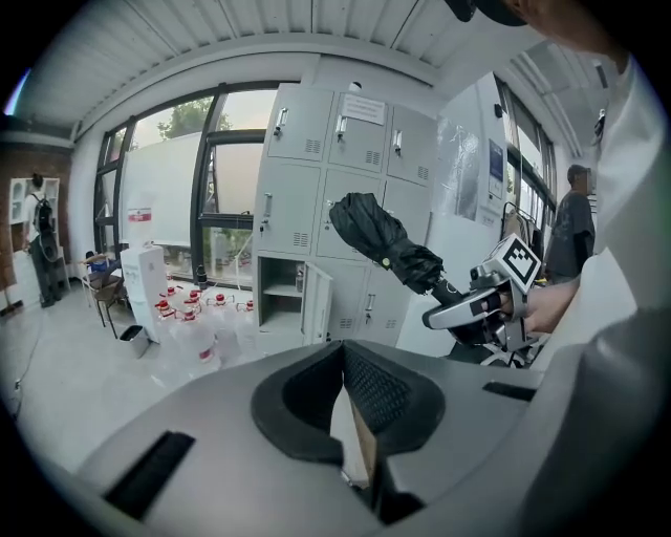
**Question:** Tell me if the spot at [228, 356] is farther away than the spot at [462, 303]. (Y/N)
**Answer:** Y

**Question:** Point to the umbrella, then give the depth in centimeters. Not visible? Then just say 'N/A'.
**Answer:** [383, 246], 24.0 centimetres

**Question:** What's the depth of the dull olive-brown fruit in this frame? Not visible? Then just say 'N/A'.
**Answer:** N/A

